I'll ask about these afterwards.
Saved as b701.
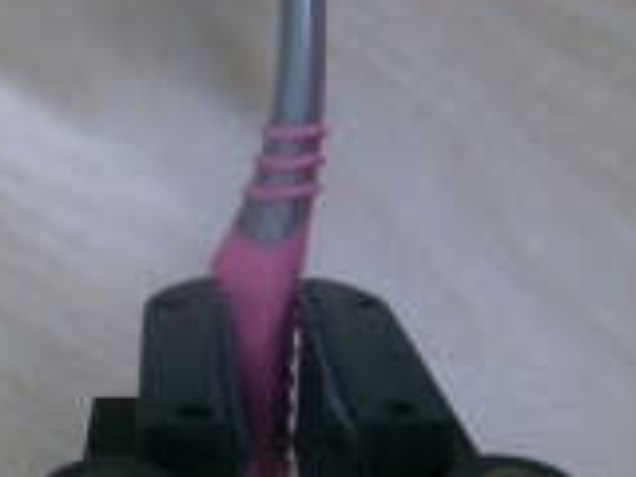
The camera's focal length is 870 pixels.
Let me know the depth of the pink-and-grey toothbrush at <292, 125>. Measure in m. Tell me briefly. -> About 0.100 m from the camera.
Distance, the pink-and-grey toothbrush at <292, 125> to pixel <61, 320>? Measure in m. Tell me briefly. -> 0.058 m
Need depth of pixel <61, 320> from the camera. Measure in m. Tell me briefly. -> 0.136 m, roughly.
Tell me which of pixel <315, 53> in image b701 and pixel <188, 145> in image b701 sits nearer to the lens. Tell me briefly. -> That would be pixel <315, 53> in image b701.
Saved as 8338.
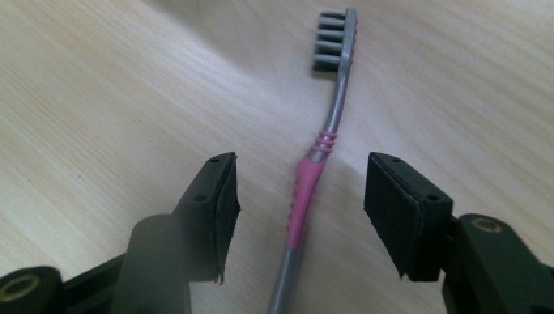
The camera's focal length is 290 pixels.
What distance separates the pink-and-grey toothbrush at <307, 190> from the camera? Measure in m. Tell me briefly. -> About 0.118 m from the camera.
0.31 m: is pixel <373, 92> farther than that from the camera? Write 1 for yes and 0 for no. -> 0
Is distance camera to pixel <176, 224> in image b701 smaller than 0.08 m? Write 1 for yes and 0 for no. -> 0
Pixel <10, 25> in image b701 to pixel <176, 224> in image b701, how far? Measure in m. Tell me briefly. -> Around 0.045 m.
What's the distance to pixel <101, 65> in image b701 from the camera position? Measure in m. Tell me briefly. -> The camera is 0.144 m from pixel <101, 65> in image b701.
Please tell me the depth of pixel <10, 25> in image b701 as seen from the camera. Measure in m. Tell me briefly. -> 0.144 m from the camera.
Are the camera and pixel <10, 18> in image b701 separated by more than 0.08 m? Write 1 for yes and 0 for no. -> 1
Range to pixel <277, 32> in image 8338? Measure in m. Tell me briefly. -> 0.135 m, roughly.
